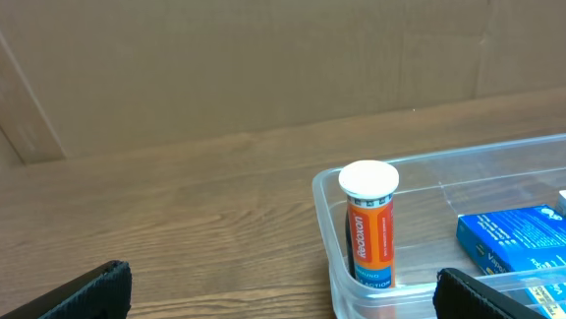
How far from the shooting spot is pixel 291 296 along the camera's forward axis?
0.283 meters

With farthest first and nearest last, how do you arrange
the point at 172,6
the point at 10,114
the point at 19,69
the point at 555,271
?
the point at 10,114 → the point at 19,69 → the point at 172,6 → the point at 555,271

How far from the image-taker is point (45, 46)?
0.540 meters

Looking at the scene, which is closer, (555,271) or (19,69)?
(555,271)

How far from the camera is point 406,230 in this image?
0.335 meters

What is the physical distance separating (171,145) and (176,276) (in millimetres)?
349

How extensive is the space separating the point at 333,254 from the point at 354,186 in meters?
0.046

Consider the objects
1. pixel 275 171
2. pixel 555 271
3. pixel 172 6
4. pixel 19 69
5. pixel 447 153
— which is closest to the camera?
pixel 555 271

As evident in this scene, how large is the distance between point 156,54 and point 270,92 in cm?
20.7

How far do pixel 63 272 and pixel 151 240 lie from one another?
0.098m

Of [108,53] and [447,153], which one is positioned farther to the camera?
[108,53]

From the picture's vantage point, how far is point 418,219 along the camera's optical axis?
34.7cm

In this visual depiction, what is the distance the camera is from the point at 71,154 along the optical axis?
2.085ft

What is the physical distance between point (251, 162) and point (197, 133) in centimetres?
17.1

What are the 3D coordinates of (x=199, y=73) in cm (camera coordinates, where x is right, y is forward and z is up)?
(-14.8, 57.1, 15.3)

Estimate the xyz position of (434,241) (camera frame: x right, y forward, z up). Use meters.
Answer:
(0.151, 0.315, -0.082)

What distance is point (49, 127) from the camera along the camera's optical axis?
60.7cm

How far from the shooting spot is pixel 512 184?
0.285m

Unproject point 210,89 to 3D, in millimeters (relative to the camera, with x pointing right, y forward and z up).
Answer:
(-132, 585, 128)

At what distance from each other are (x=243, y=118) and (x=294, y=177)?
0.690 ft

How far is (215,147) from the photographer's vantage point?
58.3cm

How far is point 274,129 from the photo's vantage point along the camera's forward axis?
618 millimetres

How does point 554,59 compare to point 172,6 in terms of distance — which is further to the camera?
point 554,59
